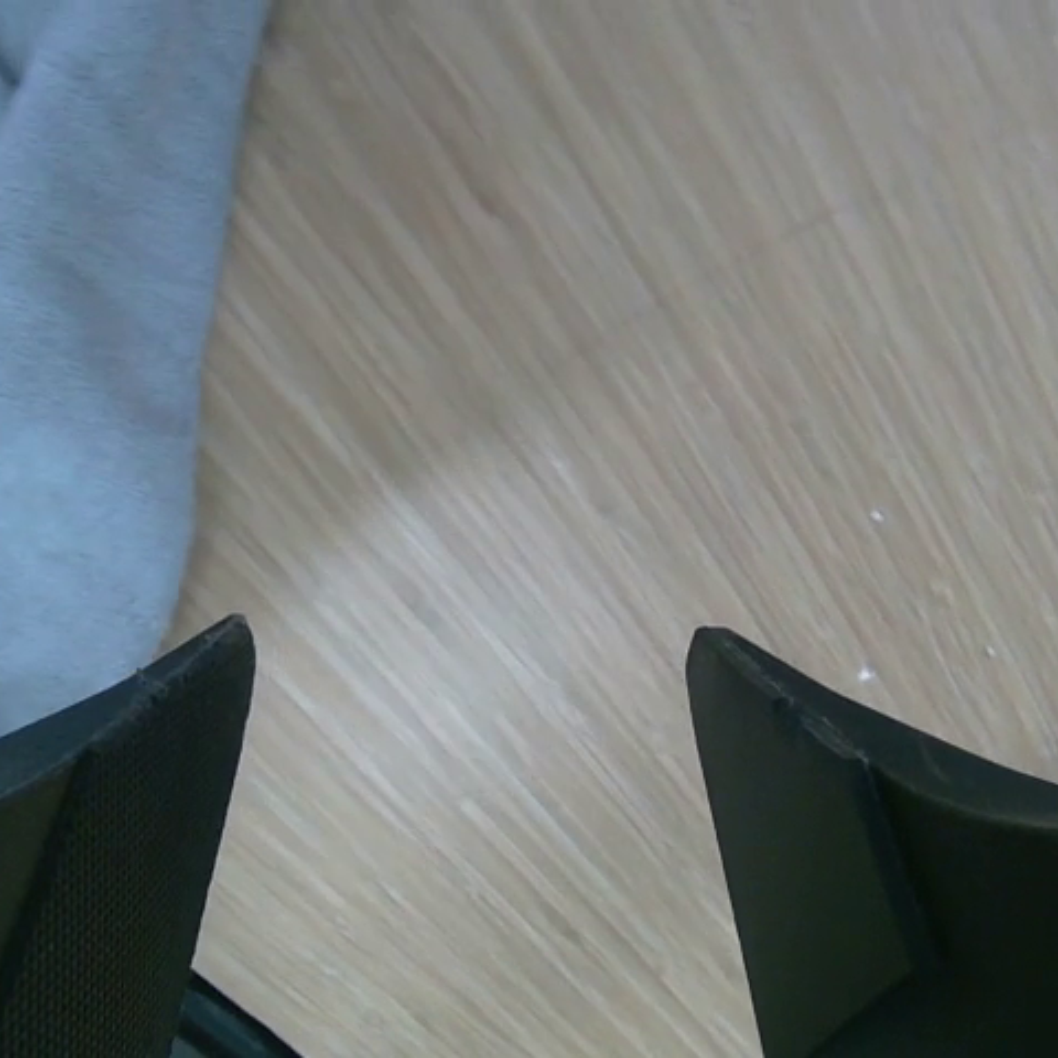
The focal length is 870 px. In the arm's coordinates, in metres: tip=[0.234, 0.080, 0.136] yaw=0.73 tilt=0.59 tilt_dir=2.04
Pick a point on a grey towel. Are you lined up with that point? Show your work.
Grey towel: at (14, 164)
Spot straight below the gripper: (411, 467)
Gap right in the picture ~ -0.089 m
Gap up in the picture ~ 0.082 m
Picture right, in the arm's axes = (cos(yaw), sin(yaw)) = (cos(0.73), sin(0.73)) = (0.745, 0.667)
Picture up, in the arm's axes = (-sin(yaw), cos(yaw)) = (-0.667, 0.745)
Move = gap right * picture right + gap up * picture up = -0.089 * (0.745, 0.667) + 0.082 * (-0.667, 0.745) = (-0.121, 0.002) m
Goal = tip + move = (0.234, 0.080) + (-0.121, 0.002) = (0.113, 0.082) m
Length of the move = sqrt((-0.121)**2 + 0.002**2) = 0.121 m
Lined up (within 0.02 m)? 0.121 >= 0.02, so no
